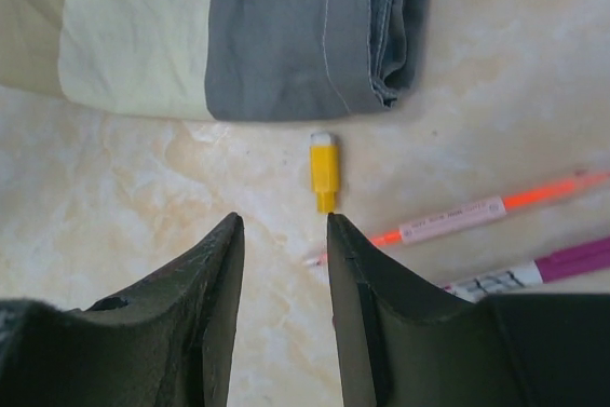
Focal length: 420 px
### With the yellow cap @ (323, 172) as the reference, is the grey-and-beige fabric pouch down or up on screen?
up

### Compared with the grey-and-beige fabric pouch, is the orange pen @ (460, 215) down or up in the picture?
down

### Direction in the image for moving the yellow cap @ (323, 172) to the magenta pen @ (583, 255)? Answer up or down.
down

### Should the magenta pen @ (583, 255) go left or right if it is to be horizontally centred in this photo?
left

### Where is the orange pen @ (460, 215) relative to the magenta pen @ (583, 255) in the image, left or right?
left

### In this photo, with respect to the grey-and-beige fabric pouch, does the yellow cap @ (323, 172) appear left or right?
right

### Estimate the width of the yellow cap @ (323, 172): is it below 30 millimeters? (yes/no)
yes

